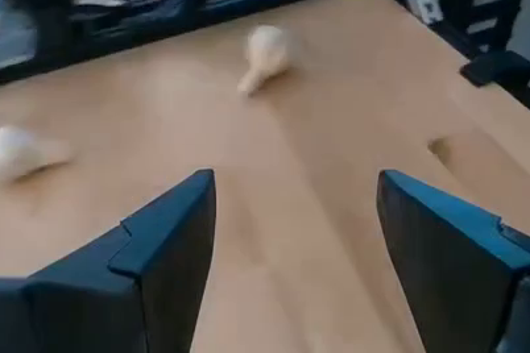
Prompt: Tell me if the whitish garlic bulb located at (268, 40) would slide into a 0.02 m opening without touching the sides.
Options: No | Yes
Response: No

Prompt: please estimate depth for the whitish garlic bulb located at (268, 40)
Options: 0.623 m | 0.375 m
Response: 0.375 m

